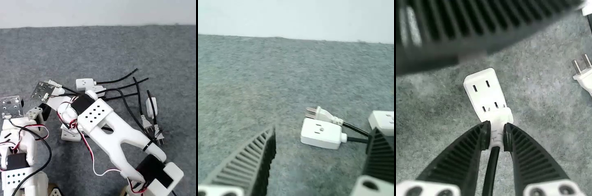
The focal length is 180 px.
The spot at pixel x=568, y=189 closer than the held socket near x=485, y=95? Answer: yes
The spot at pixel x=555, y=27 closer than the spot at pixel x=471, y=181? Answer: no
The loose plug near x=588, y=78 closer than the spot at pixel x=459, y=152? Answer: no
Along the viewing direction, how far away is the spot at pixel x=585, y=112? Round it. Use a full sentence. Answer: The spot at pixel x=585, y=112 has a depth from the camera of 19 cm.
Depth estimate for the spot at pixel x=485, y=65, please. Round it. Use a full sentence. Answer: Along the camera's viewing axis, the spot at pixel x=485, y=65 is 18 cm out.
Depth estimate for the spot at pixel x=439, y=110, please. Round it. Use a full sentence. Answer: By my estimate, the spot at pixel x=439, y=110 is 19 cm from the camera.
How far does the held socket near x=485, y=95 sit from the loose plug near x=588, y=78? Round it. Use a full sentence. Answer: The loose plug near x=588, y=78 and the held socket near x=485, y=95 sit about 10 cm from each other.
